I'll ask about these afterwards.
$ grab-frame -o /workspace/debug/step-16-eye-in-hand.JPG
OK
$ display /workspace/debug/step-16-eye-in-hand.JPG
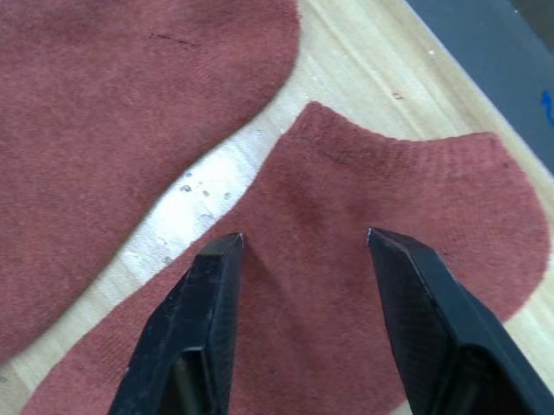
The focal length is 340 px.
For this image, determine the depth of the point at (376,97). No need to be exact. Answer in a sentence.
Looking through the camera, the point at (376,97) is about 137 millimeters away.

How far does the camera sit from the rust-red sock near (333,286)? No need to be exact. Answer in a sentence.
From where the picture was taken, the rust-red sock near (333,286) is about 114 millimeters away.

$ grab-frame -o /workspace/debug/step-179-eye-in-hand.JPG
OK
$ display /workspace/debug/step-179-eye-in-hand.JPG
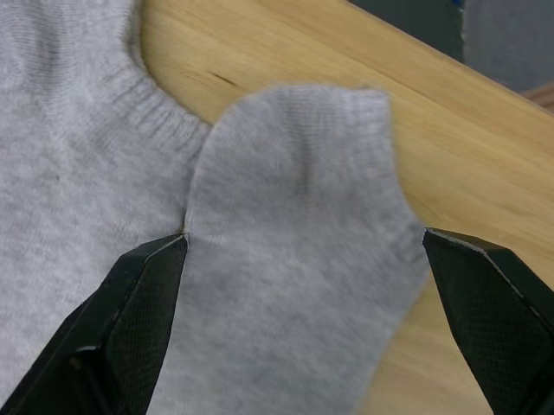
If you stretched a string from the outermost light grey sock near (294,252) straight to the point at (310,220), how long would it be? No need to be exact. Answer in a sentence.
The outermost light grey sock near (294,252) and the point at (310,220) sit about 12 millimeters from each other.

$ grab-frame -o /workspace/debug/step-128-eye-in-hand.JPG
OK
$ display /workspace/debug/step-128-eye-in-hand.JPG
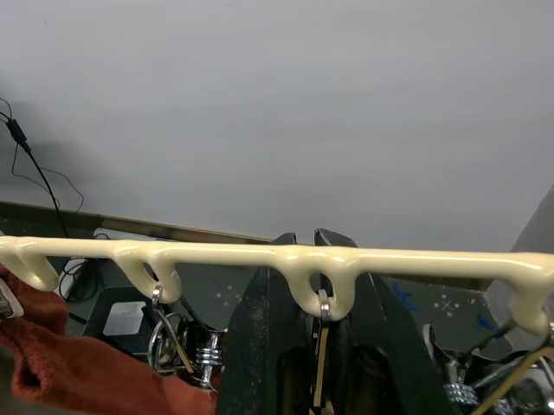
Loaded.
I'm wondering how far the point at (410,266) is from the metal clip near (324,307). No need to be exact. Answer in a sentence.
Measured in 3D, the distance from the metal clip near (324,307) to the point at (410,266) is 18 millimeters.

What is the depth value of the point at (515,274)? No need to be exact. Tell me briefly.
The camera depth at the point at (515,274) is 60 millimeters.

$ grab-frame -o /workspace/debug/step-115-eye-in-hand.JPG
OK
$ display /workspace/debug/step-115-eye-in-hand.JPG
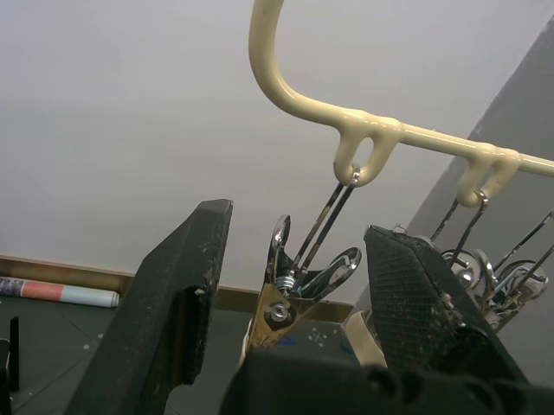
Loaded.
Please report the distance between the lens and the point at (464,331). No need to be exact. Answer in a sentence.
The point at (464,331) has a depth from the camera of 63 millimeters.

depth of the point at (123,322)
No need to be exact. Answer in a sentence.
From the lens, the point at (123,322) is about 61 millimeters away.

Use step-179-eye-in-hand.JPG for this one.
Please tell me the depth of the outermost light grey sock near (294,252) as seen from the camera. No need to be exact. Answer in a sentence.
The outermost light grey sock near (294,252) lies at roughly 119 millimeters from the camera.

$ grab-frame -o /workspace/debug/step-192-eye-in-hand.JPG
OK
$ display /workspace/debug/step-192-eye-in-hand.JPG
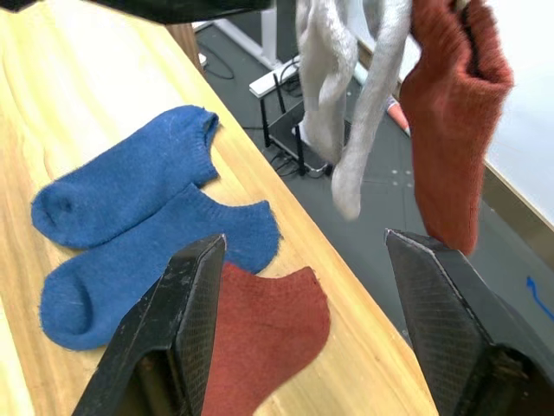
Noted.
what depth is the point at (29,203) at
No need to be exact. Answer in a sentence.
The camera is separated from the point at (29,203) by 296 millimeters.

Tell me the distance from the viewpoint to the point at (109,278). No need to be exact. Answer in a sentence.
The camera sees the point at (109,278) at a depth of 260 millimeters.

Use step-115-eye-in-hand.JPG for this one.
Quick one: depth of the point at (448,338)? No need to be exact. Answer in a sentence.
The estimated depth of the point at (448,338) from the camera is 65 millimeters.

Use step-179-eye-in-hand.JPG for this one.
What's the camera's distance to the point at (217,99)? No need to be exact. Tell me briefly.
The point at (217,99) is at a depth of 117 millimeters.

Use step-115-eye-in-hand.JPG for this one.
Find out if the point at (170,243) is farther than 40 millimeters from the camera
Yes

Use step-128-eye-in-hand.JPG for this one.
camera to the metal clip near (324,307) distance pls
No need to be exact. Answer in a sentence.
The distance between the lens and the metal clip near (324,307) is 67 millimeters.

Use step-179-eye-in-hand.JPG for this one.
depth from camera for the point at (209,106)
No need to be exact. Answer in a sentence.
Looking through the camera, the point at (209,106) is about 117 millimeters away.

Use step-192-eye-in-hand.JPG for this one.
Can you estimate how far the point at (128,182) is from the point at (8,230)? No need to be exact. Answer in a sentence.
The point at (8,230) and the point at (128,182) sit about 106 millimeters from each other.

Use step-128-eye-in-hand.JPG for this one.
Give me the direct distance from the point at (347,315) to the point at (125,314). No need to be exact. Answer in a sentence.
The 3D distance between the point at (347,315) and the point at (125,314) comes to 1028 millimeters.

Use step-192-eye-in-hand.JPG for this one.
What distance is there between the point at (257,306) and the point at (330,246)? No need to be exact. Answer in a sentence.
Measured in 3D, the distance from the point at (257,306) to the point at (330,246) is 81 millimeters.

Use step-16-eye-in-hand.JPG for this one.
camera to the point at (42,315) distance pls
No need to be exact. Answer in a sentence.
Along the camera's viewing axis, the point at (42,315) is 116 millimeters out.

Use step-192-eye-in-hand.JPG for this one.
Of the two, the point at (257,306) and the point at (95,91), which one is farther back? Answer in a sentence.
Between the point at (257,306) and the point at (95,91), the more distant from the lens is the point at (95,91).

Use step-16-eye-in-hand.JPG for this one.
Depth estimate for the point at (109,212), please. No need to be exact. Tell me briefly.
The point at (109,212) is at a depth of 118 millimeters.

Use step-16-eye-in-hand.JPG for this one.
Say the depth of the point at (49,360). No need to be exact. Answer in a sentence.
The distance from the camera to the point at (49,360) is 120 millimeters.

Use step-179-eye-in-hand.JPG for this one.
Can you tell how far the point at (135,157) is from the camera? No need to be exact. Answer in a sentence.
The point at (135,157) appears at a camera distance of 112 millimeters.

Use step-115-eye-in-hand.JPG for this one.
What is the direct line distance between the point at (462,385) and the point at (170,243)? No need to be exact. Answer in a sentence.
A string stretched from the point at (462,385) to the point at (170,243) would measure 62 millimeters.

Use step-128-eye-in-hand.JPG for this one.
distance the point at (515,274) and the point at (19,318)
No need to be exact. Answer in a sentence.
The 3D distance between the point at (515,274) and the point at (19,318) comes to 175 millimeters.

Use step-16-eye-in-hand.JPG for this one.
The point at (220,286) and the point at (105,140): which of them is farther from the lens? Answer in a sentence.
Of the point at (220,286) and the point at (105,140), the more remote from the camera is the point at (105,140).

